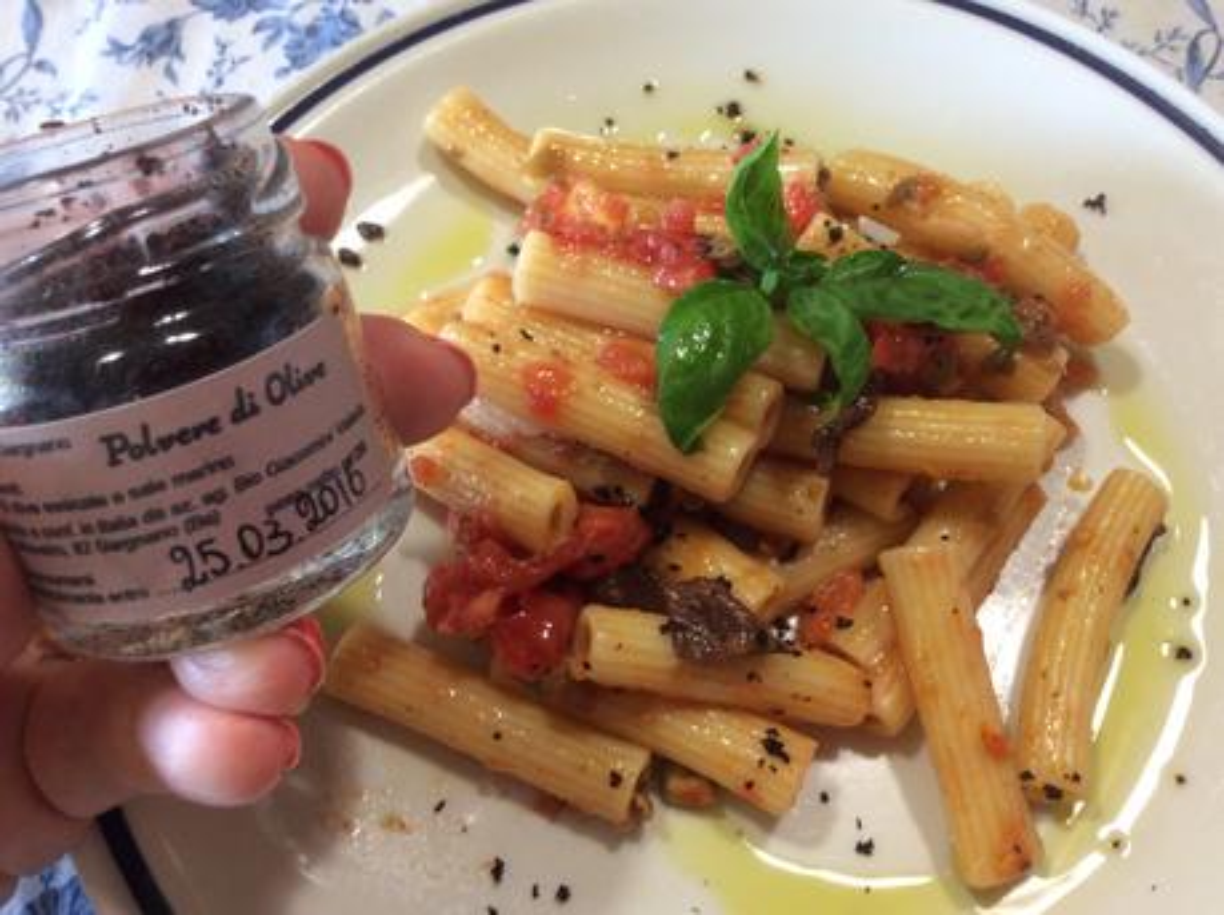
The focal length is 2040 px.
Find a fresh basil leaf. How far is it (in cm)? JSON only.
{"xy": [918, 294], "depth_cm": 30.6}
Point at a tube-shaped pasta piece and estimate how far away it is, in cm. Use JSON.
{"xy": [961, 716], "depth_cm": 30.0}
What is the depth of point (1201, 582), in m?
0.317
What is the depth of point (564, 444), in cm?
32.5
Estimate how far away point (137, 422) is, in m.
0.229
